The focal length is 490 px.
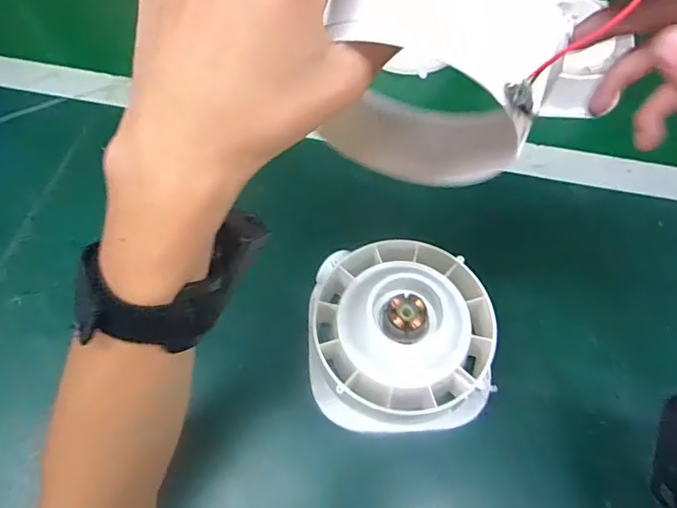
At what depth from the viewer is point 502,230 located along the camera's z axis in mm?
458

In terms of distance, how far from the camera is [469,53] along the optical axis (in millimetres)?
184

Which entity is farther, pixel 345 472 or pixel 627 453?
pixel 345 472

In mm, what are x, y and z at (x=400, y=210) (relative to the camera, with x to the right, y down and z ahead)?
(61, -43, 485)

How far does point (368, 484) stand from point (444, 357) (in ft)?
1.664

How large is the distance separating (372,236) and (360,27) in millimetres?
313

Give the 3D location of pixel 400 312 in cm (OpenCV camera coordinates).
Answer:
(4.2, 4.0, 33.8)

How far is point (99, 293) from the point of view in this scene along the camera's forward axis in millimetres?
204

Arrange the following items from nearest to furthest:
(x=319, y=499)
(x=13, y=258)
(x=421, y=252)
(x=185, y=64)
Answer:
(x=185, y=64) < (x=421, y=252) < (x=13, y=258) < (x=319, y=499)

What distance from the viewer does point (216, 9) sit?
0.534 feet

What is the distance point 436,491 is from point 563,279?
1.499 ft

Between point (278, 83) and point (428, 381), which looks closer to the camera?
point (278, 83)

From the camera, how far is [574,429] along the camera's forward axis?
375mm

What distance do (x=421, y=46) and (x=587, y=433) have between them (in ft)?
1.051

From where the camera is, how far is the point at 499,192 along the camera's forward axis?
45.5 centimetres

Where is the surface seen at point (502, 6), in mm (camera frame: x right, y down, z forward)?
(62, -93, 186)

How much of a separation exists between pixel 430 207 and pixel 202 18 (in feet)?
1.129

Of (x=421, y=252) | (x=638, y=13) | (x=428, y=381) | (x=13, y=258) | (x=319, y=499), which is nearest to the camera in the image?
(x=638, y=13)

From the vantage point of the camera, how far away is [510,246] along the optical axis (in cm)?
45.5

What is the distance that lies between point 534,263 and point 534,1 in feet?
0.965

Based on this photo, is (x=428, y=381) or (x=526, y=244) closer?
(x=428, y=381)

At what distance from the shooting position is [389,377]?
13.18 inches

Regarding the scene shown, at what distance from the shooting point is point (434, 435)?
0.784 meters
